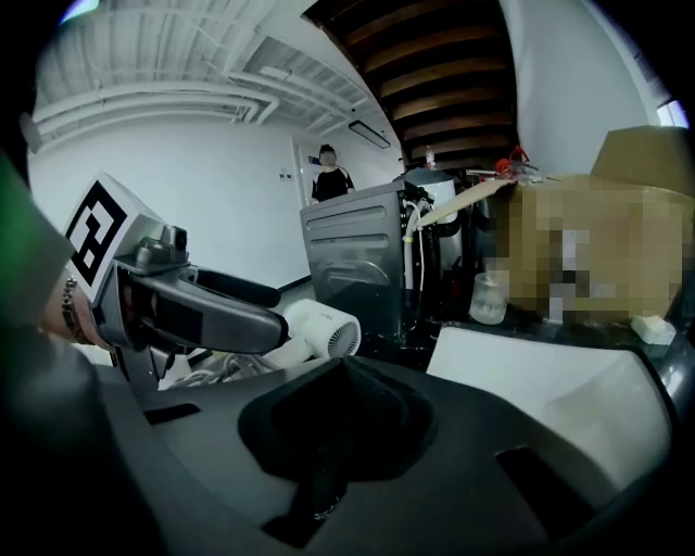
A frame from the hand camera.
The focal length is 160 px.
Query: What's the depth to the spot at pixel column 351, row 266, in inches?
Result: 26.8 inches.
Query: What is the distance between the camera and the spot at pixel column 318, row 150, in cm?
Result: 226.5 centimetres.
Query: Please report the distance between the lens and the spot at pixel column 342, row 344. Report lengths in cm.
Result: 21.3 centimetres.
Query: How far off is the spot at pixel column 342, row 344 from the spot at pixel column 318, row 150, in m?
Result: 2.968 metres.
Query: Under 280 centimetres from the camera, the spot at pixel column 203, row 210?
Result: Yes.
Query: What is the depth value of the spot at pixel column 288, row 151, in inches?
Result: 74.9 inches.
